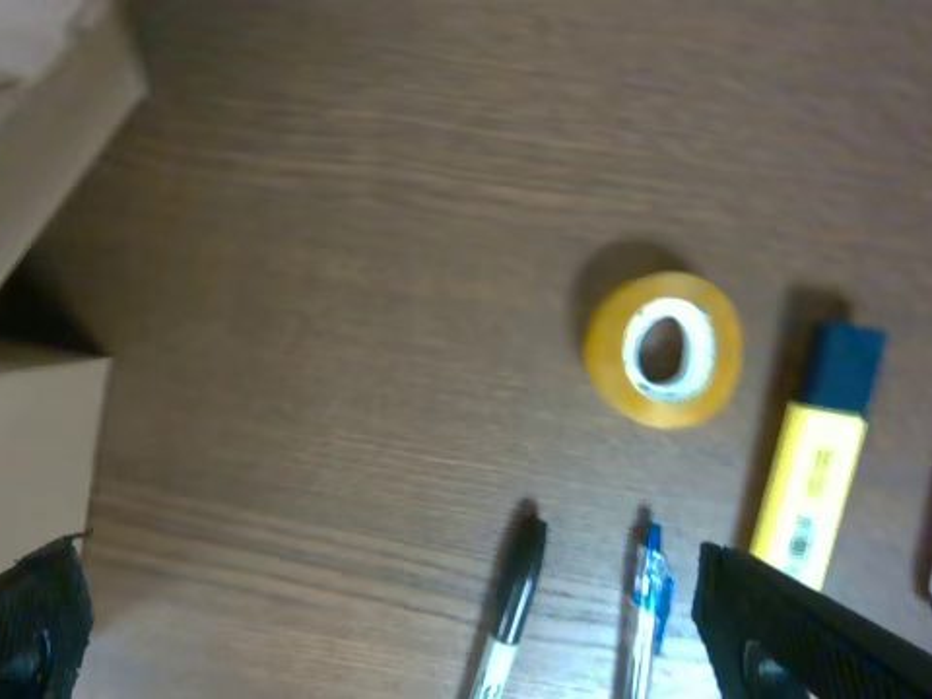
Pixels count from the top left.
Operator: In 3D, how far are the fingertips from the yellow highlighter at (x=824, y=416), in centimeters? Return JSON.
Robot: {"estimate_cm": 20.9}
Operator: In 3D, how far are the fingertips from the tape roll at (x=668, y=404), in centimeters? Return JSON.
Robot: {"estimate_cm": 17.2}
